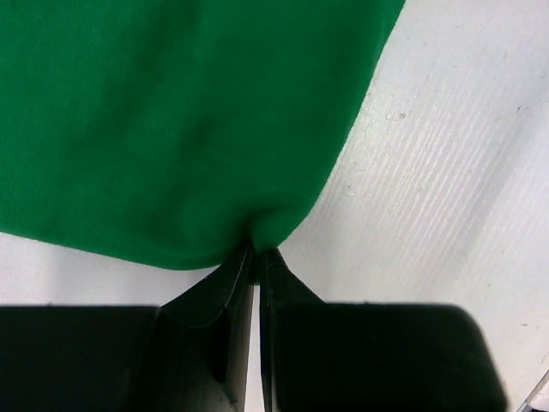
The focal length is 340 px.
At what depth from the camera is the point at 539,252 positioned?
180 mm

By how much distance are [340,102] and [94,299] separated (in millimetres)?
139

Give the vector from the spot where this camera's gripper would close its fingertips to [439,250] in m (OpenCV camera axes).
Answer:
(0.092, 0.003, 0.021)

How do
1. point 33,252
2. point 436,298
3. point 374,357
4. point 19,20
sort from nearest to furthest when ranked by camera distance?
point 374,357
point 19,20
point 33,252
point 436,298

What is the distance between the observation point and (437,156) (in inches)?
5.94

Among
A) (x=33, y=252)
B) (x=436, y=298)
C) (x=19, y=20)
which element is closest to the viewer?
(x=19, y=20)

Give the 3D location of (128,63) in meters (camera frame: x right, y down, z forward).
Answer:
(-0.051, -0.053, 0.119)

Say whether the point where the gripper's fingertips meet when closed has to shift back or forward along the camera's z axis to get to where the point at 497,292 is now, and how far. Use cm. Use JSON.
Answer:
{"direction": "forward", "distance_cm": 3.7}

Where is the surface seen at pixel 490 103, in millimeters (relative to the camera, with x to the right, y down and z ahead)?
(96, -47, 145)

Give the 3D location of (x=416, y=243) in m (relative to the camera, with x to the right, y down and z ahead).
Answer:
(0.073, 0.016, 0.167)

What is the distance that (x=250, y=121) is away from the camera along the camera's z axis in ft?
0.42

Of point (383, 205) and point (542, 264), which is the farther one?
point (542, 264)

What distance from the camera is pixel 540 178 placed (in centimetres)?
16.3

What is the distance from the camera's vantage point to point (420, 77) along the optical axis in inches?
5.39

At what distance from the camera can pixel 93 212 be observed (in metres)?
0.14

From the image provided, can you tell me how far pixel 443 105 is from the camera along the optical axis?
0.468 feet

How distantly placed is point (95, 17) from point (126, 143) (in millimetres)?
43

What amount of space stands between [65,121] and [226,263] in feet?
0.27

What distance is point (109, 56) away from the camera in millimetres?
118

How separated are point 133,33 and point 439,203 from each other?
0.488 feet

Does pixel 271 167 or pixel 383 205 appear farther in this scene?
pixel 383 205

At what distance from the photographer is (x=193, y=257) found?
14.8 cm

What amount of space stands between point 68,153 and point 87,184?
1.3cm

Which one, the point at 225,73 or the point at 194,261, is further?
the point at 194,261

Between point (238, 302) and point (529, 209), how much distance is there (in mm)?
161

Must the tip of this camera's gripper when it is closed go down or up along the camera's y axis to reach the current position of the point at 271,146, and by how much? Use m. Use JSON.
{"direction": "up", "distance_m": 0.043}

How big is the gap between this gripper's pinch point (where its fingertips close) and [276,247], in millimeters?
8
